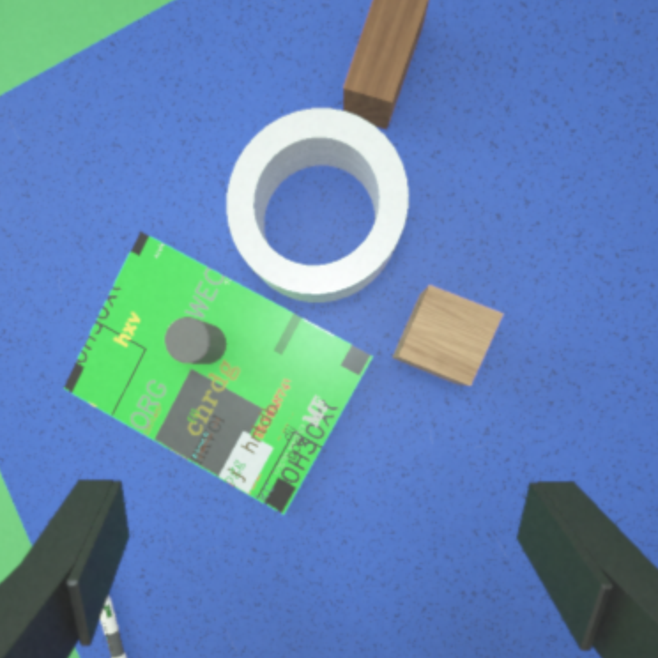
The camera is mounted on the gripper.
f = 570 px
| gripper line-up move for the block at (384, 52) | Right 5.2 cm and up 11.5 cm |
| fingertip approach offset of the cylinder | 22.0 cm |
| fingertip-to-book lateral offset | Left 4.2 cm |
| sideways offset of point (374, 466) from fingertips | Right 5.8 cm |
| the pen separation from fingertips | 35.4 cm |
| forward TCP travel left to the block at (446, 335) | 22.2 cm |
